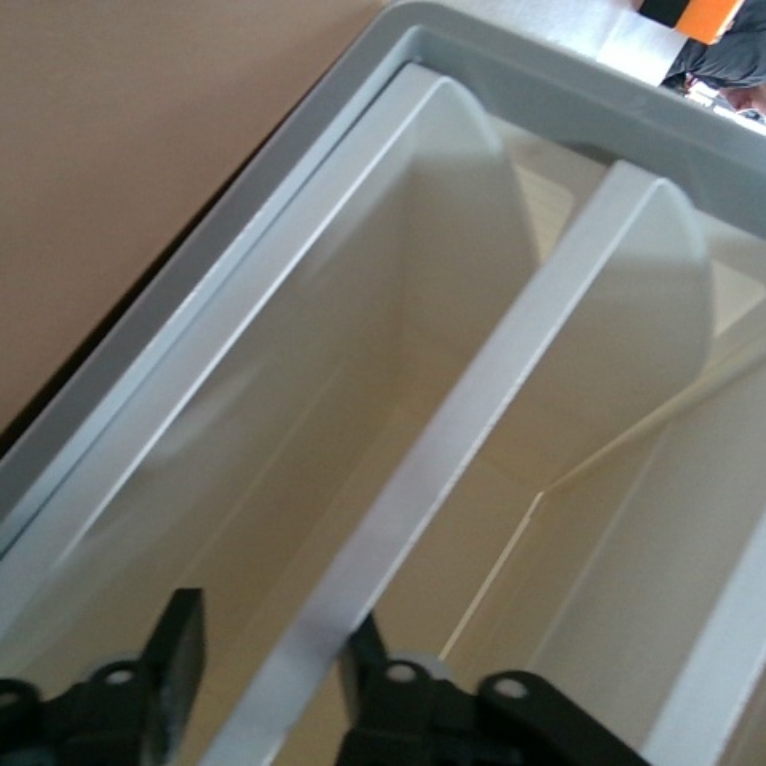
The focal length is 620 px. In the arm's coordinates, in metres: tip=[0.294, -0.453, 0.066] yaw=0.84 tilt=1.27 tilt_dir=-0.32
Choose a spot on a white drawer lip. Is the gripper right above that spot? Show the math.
White drawer lip: pixel (498, 398)
Going straight down, the gripper lands at: (140, 517)
Offset right in the picture: about 0.072 m
Offset up in the picture: about 0.039 m
Picture right, in the arm's axes = (cos(yaw), sin(yaw)) = (cos(0.84), sin(0.84)) = (0.667, 0.745)
Picture up, in the arm's axes = (-sin(yaw), cos(yaw)) = (-0.745, 0.667)
Move = offset right * picture right + offset up * picture up = 0.072 * (0.667, 0.745) + 0.039 * (-0.745, 0.667) = (0.019, 0.080) m
New position = tip + move = (0.294, -0.453) + (0.019, 0.080) = (0.313, -0.373) m
Distance to move = sqrt(0.019^2 + 0.080^2) = 0.082 m
Lined up (within 0.02 m)? 0.082 >= 0.02, so no
